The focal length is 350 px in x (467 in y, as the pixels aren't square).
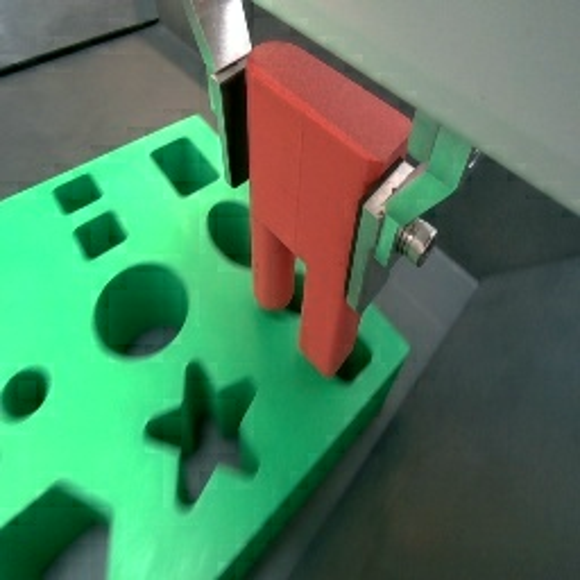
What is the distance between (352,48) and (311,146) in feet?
0.130

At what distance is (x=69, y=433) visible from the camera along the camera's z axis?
6.46 inches

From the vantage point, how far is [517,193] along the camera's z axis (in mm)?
264

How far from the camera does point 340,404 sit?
183mm

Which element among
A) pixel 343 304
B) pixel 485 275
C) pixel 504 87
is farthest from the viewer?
pixel 485 275

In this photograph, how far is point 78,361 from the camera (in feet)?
0.599

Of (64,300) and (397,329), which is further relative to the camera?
(397,329)

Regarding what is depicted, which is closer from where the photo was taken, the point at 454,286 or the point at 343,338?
the point at 343,338

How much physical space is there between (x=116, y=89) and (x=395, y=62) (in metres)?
0.423

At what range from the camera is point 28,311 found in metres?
0.195

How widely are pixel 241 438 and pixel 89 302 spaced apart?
10.6 centimetres

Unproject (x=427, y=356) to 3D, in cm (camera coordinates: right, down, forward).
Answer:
(10.7, 3.7, 26.1)

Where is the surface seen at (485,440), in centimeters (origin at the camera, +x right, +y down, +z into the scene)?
(10.1, 5.6, 17.4)

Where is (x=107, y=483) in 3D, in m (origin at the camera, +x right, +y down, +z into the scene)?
(-0.078, 0.064, 0.155)

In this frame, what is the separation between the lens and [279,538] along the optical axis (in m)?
0.193

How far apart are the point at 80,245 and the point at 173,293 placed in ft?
0.221

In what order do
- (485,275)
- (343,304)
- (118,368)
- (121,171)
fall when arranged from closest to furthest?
(343,304), (118,368), (121,171), (485,275)

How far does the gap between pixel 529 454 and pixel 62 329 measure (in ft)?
0.773

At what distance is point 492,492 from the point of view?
153 mm

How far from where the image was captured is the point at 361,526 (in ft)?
0.585

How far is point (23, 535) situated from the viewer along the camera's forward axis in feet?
0.509

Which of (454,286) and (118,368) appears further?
(454,286)
